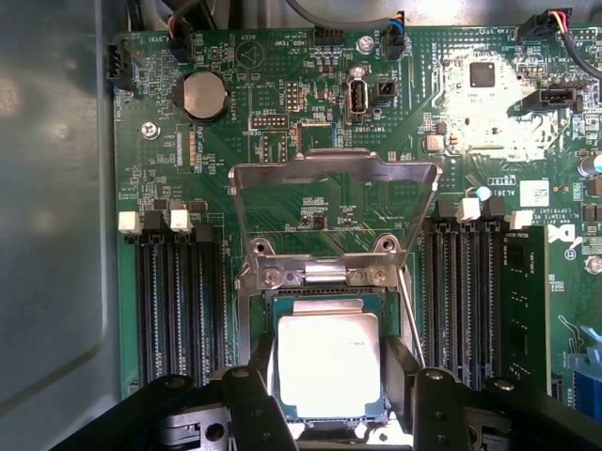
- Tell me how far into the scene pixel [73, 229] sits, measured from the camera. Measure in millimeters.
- The depth is 137mm.
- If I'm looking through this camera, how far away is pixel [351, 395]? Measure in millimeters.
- It's roughly 156mm from the lens.
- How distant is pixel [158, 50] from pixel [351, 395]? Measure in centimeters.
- They're about 17.2cm apart.
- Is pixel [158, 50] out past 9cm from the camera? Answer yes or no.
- Yes.
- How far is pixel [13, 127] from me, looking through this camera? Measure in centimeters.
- Estimated at 10.8cm.
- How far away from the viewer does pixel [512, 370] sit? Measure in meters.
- Pixel [512, 370] sits about 0.153m away.
